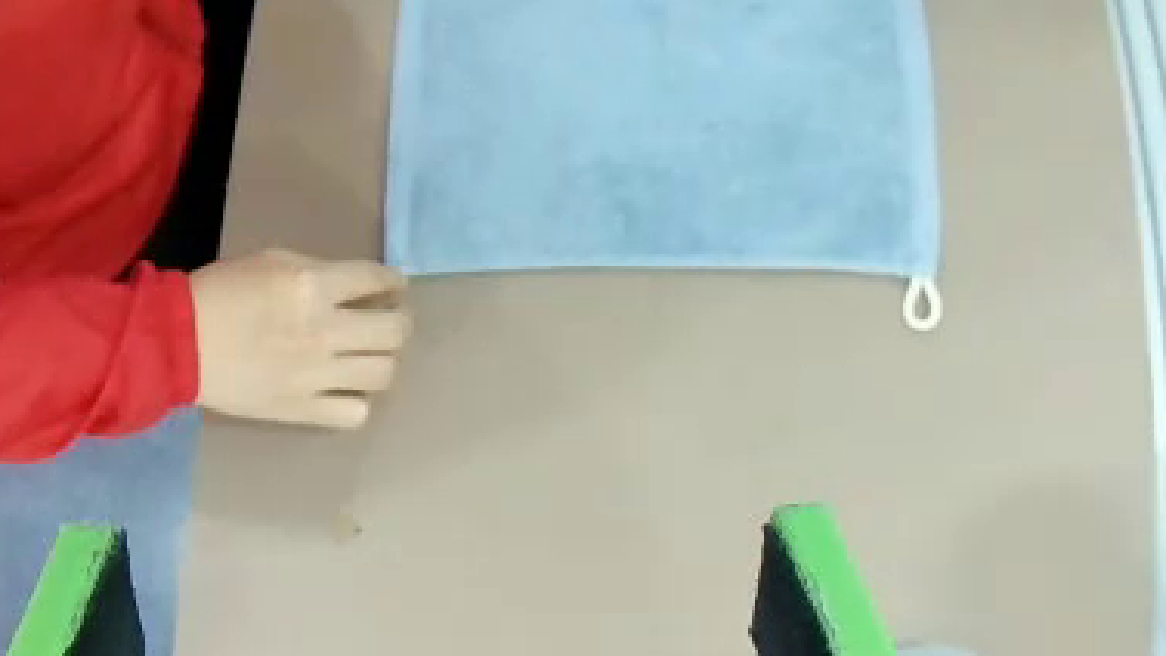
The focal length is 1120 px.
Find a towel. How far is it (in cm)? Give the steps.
Location: (663, 47)
Opposite edges: (394, 52), (929, 52)
Size in pixels = 929 - 394 = 535 px
Actual size ≈ 35.8 cm
Distance from the camera = focal length · actual size / size in pixels = 1120 · 35.8 / 535 = 74.9 cm
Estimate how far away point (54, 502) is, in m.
1.649
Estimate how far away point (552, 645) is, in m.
0.618
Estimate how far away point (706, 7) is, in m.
0.719
